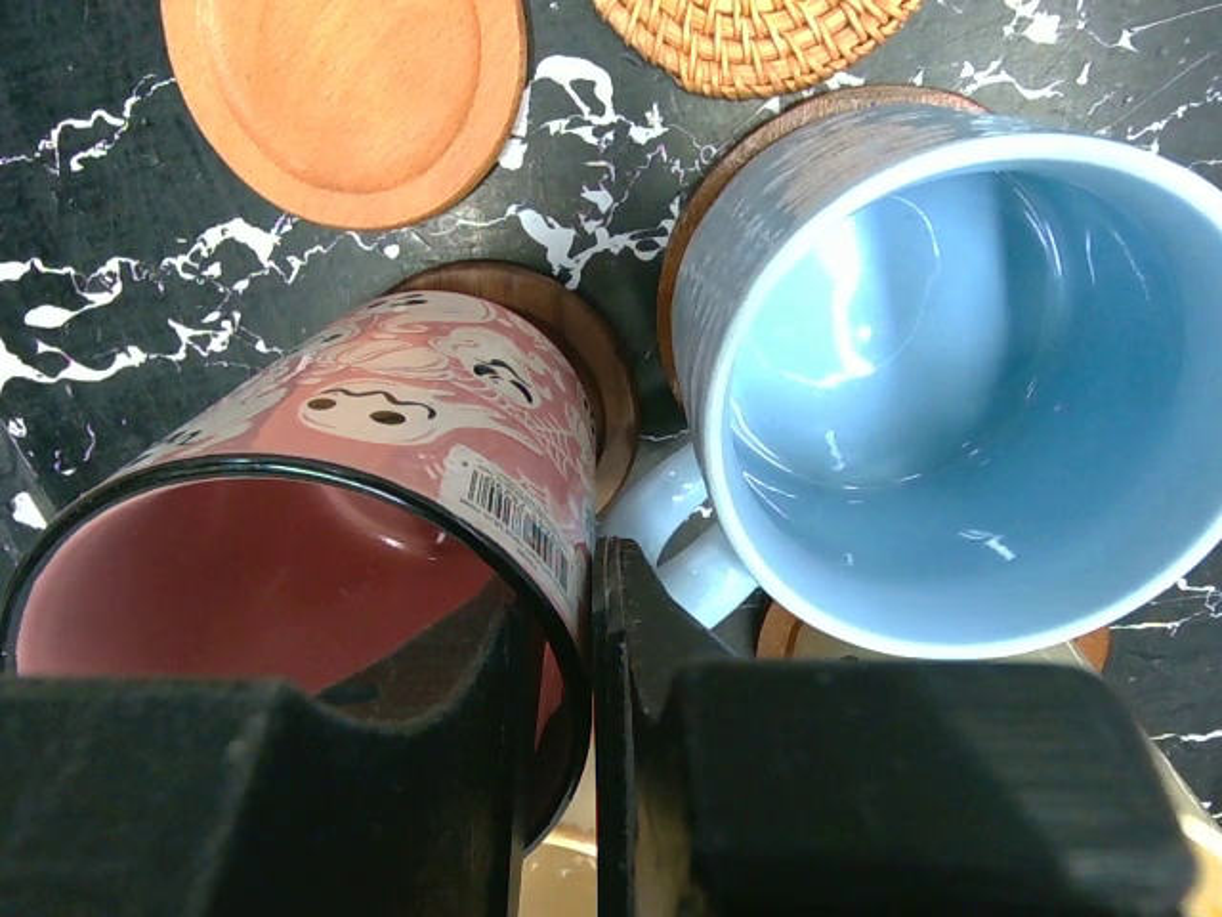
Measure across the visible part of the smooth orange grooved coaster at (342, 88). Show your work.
Actual span ≈ 8.4 cm
Opposite edges: (191, 115), (514, 115)
Span in pixels = 514 − 191 = 323 px
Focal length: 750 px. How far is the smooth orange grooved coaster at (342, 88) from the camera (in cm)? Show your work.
Depth = focal length × actual span / span in pixels = 750 × 8.4 / 323 = 19.5 cm
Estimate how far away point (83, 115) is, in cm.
20.0
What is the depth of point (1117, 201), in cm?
11.7
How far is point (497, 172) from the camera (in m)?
0.20
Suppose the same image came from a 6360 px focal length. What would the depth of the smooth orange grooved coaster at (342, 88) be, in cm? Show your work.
Depth = focal length × actual span / span in pixels = 6360 × 8.4 / 323 = 165.4 cm
